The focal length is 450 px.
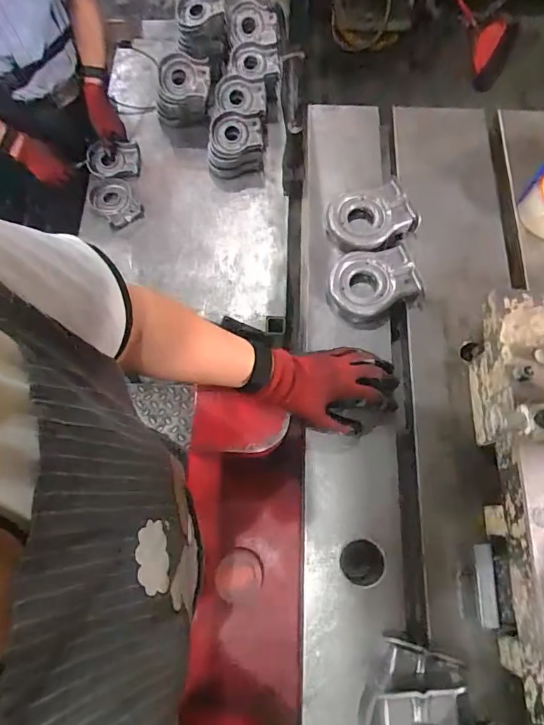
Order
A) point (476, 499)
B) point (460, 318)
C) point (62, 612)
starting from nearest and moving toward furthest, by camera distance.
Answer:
point (62, 612) → point (476, 499) → point (460, 318)

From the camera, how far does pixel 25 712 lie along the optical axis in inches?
7.79

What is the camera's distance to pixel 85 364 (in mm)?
279

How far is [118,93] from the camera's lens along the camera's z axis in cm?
122.3

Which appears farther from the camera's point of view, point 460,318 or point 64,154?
point 64,154

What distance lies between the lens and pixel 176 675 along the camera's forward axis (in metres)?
0.283

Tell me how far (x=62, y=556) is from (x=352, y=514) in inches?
15.80

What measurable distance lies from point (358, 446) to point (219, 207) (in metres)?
0.783

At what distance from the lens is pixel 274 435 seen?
55.7cm

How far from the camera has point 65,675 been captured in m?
0.219

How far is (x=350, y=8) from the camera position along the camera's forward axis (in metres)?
2.083

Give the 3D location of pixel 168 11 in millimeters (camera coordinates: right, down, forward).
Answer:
(-463, -1567, 2030)

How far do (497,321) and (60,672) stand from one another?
53.5cm

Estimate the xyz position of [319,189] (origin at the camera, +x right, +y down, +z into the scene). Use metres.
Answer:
(0.080, -0.292, 0.767)

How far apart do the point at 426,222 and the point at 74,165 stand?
36.33 inches

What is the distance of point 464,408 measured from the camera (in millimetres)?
588

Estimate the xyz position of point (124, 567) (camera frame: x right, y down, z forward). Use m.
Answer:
(-0.086, 0.120, 0.266)

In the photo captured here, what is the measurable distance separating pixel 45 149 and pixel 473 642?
51.09 inches

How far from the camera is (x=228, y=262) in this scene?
1.066m

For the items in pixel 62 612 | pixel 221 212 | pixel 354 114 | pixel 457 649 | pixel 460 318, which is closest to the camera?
pixel 62 612

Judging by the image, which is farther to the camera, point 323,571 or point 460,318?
point 460,318

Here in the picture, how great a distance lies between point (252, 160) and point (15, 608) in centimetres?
111.0

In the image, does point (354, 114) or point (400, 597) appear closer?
point (400, 597)
